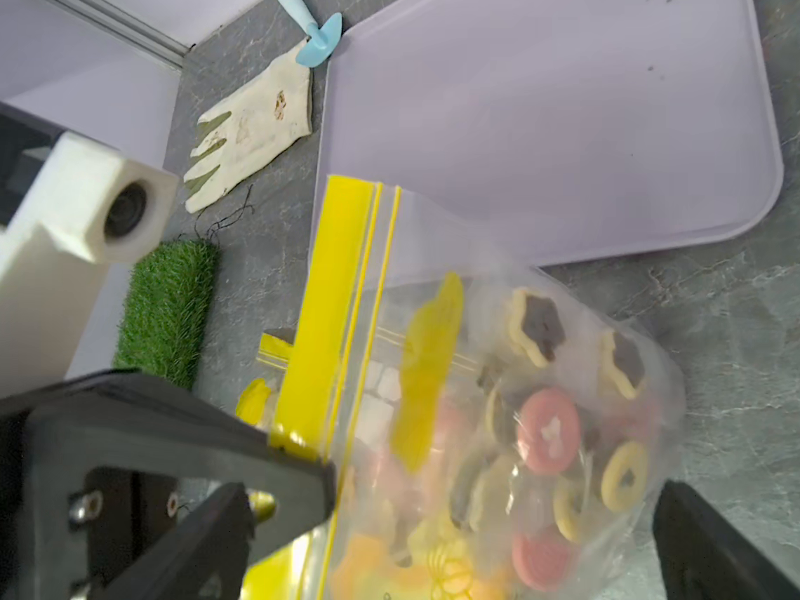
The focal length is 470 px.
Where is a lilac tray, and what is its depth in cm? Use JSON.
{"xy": [554, 92], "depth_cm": 35.0}
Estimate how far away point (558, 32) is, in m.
0.360
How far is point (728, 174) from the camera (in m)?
0.270
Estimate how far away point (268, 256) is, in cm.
51.9
